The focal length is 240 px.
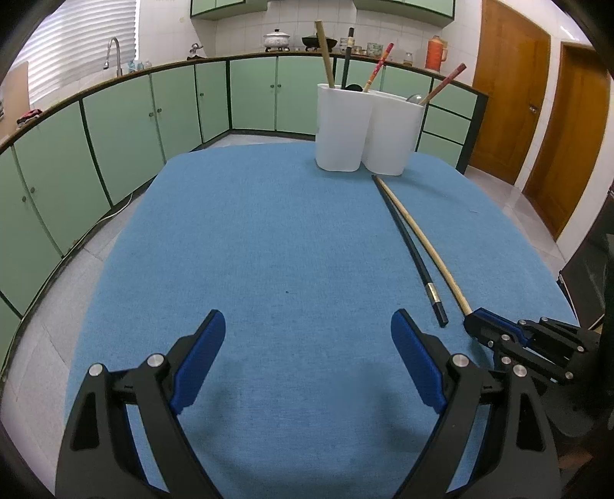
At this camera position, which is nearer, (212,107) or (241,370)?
(241,370)

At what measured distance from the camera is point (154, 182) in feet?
0.980

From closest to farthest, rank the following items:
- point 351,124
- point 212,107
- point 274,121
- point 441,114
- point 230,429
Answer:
point 230,429 < point 351,124 < point 441,114 < point 212,107 < point 274,121

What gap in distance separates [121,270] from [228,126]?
2156 mm

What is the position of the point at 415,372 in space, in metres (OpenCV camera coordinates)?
(0.045, 0.050, 0.082)

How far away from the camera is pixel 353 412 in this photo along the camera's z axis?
0.381ft

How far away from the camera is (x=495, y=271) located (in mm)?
205

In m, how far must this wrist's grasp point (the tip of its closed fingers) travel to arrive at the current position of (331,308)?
0.045

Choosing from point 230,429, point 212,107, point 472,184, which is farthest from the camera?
point 212,107

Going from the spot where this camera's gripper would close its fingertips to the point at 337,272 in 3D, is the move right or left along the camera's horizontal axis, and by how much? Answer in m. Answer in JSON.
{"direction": "right", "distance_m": 0.025}

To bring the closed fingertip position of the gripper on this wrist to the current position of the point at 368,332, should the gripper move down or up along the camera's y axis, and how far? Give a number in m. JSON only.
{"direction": "down", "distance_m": 0.023}

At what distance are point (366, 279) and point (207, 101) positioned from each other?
195.9cm

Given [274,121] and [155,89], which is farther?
[274,121]

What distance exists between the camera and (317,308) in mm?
170

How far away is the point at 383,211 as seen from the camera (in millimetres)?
264

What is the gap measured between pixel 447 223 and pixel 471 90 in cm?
174.2

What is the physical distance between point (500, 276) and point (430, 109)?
1.717m

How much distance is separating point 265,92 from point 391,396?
210.8 cm

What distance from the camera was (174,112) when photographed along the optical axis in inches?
46.91

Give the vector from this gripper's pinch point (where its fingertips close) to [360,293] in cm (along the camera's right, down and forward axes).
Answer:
(4.2, -0.2, 5.1)

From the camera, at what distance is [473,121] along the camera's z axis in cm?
125.6

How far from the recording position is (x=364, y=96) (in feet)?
0.797

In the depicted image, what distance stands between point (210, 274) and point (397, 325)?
15.0 centimetres

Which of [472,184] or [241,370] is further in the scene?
[472,184]

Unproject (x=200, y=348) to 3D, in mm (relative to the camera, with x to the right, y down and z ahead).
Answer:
(-44, 40, 84)

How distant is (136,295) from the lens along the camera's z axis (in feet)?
0.531

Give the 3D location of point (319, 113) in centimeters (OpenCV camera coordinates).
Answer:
(1.5, -18.6, 28.0)
